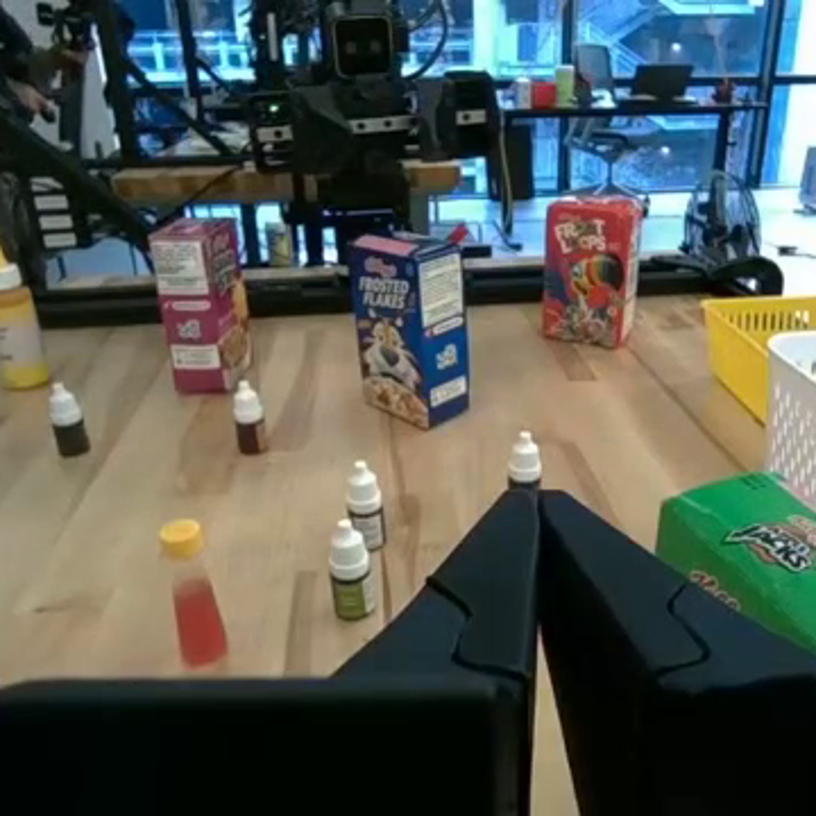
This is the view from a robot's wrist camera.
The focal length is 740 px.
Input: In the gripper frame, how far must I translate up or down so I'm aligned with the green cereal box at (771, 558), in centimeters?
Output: Down by 4.3 cm
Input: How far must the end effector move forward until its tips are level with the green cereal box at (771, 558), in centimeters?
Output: Around 5.9 cm
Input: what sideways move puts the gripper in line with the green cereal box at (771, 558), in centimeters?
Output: Right by 6.1 cm
